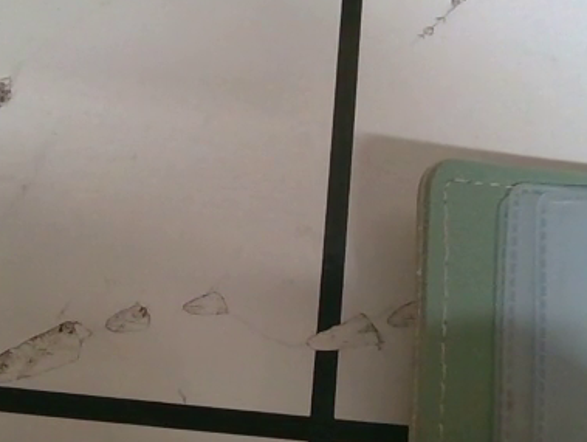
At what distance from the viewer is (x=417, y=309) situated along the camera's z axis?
0.103 metres

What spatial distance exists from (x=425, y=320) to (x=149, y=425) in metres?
0.048

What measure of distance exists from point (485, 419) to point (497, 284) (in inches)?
0.82

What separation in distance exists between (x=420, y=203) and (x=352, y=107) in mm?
21

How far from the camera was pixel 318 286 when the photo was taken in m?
0.104

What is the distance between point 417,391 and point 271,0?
7.5 centimetres

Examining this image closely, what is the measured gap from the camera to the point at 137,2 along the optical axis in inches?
4.51

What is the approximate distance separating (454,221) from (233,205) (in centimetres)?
3.7

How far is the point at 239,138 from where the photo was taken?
0.360 feet

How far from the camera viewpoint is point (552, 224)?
0.099 meters

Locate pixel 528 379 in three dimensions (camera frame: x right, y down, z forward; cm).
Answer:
(3.6, 2.4, 9.4)

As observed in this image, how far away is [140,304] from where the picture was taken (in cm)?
10.0

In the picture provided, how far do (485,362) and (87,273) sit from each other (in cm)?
6.6

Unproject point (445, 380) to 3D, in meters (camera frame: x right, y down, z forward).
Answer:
(0.024, 0.025, 0.095)

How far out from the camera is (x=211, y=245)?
0.104 metres

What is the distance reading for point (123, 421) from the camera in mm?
95

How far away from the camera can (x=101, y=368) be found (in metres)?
0.097

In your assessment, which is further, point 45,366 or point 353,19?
point 353,19

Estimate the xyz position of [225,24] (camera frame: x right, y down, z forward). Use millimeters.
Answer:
(-13, -36, 115)
